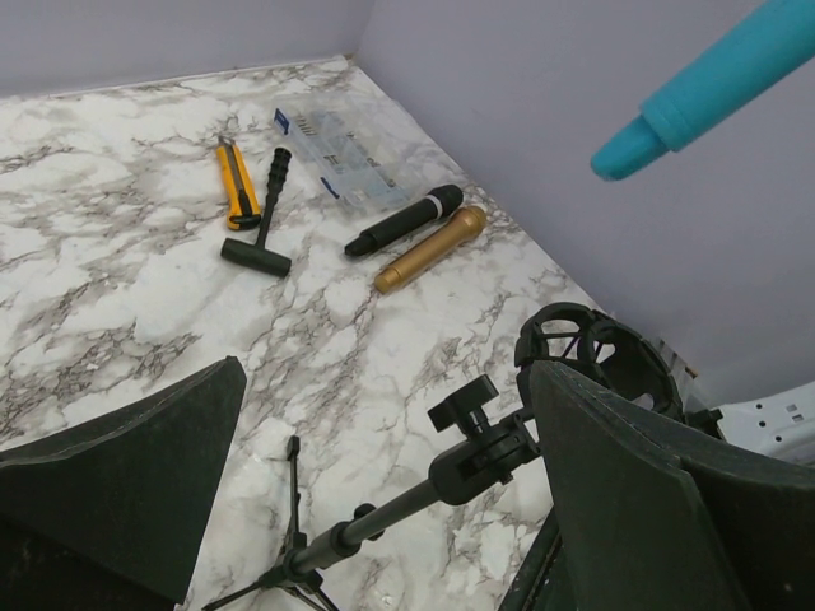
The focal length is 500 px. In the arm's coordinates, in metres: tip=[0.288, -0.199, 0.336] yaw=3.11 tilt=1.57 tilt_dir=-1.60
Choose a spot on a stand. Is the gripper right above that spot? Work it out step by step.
Stand: pixel (481, 461)
Where the gripper would land: (214, 582)
Gap right in the image ≈ 0.048 m
Gap up in the image ≈ -0.008 m (measured parallel to the ground, though from here the point appears above the landing spot)
Image right, in the arm's axes = (cos(yaw), sin(yaw)) = (cos(3.11), sin(3.11)) = (-1.000, 0.032)
Image up, in the arm's axes = (-sin(yaw), cos(yaw)) = (-0.032, -1.000)
Move = gap right * image right + gap up * image up = 0.048 * (-1.000, 0.032) + (-0.008) * (-0.032, -1.000) = (-0.048, 0.010) m
New position = tip + move = (0.288, -0.199) + (-0.048, 0.010) = (0.240, -0.189) m
Distance to move = sqrt((-0.048)^2 + 0.010^2) = 0.049 m
Lined up (within 0.02 m)? 0.049 >= 0.02, so no
